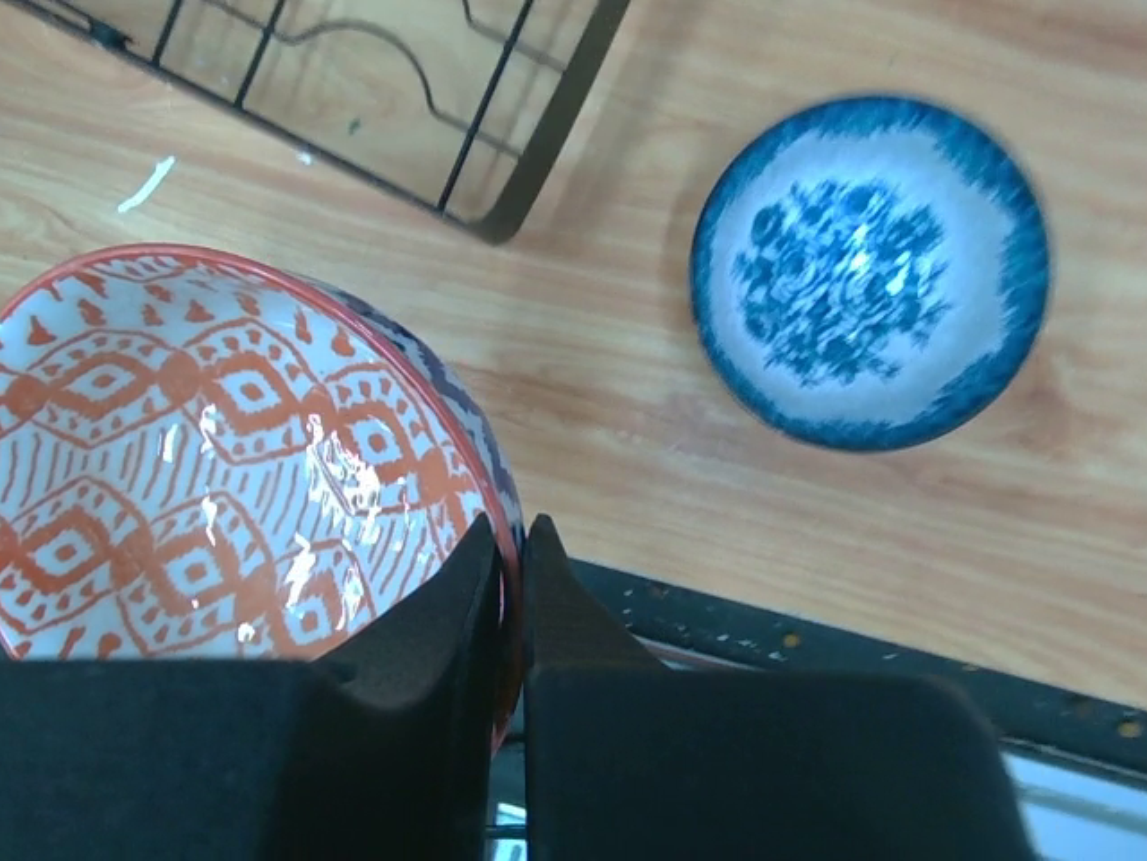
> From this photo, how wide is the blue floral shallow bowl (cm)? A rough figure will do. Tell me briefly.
Probably around 12cm.
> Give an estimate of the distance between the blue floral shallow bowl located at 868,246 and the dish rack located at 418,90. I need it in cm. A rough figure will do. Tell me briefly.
19cm
